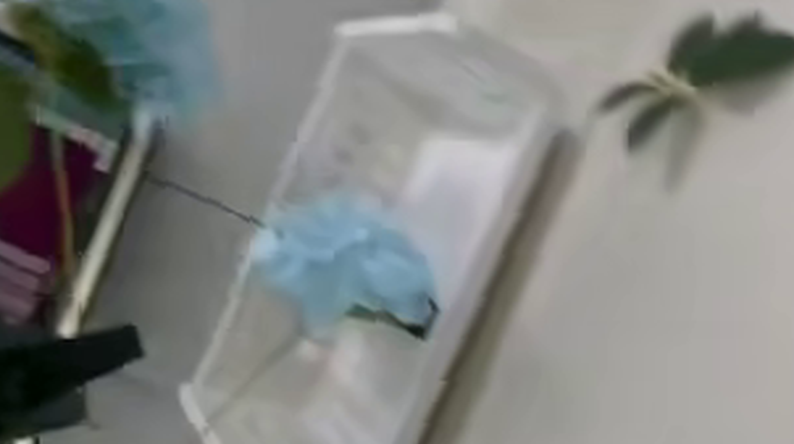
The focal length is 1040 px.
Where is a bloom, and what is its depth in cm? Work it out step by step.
Position in the image: (332, 261)
Edges: (304, 314), (393, 225)
Size in pixels = √((393 − 304)² + (314 − 225)²) = 126 px
Actual size ≈ 9.7 cm
Distance from the camera = focal length × actual size / size in pixels = 1040 × 9.7 / 126 = 80.1 cm
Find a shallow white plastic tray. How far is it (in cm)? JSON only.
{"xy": [453, 137], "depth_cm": 90.8}
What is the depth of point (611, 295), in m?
0.644
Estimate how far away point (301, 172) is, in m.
0.923
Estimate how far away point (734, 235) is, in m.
0.569
